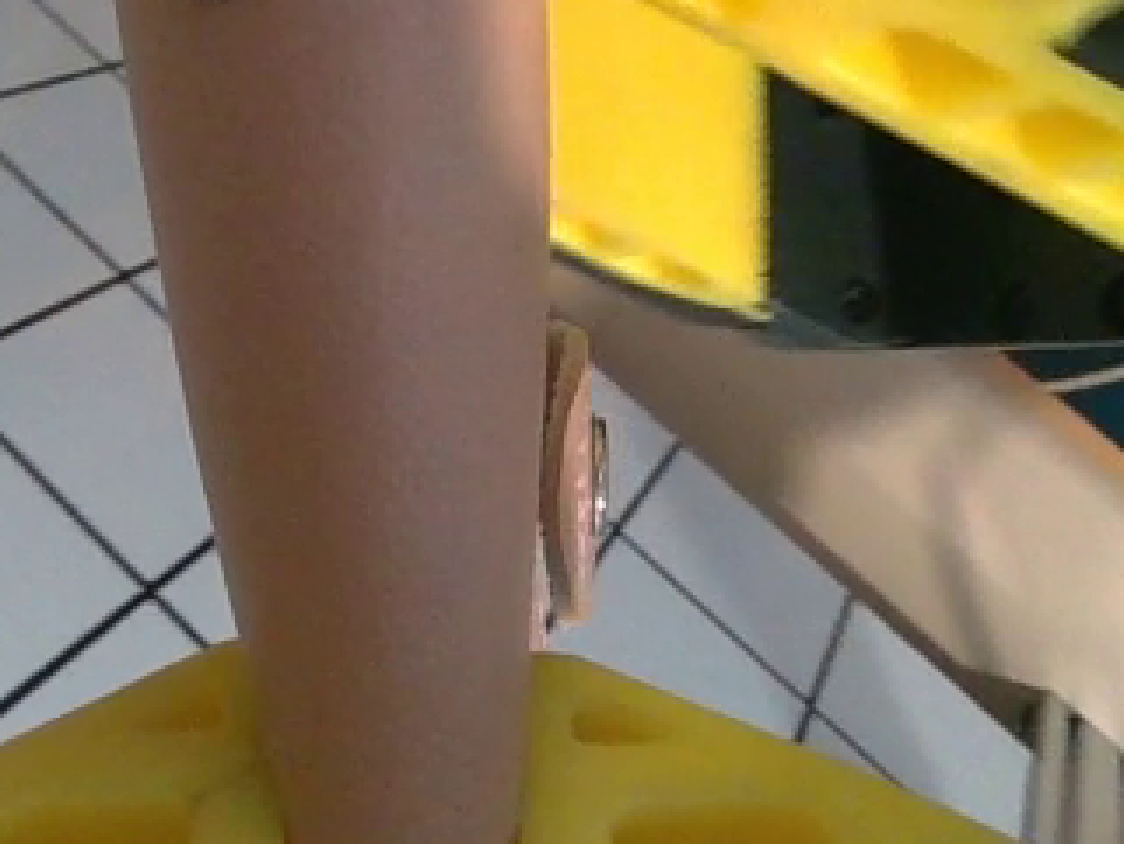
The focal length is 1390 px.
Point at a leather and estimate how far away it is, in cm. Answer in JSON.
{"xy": [341, 117], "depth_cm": 6.5}
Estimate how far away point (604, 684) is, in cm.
8.5
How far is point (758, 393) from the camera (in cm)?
67.9
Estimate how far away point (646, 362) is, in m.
0.691
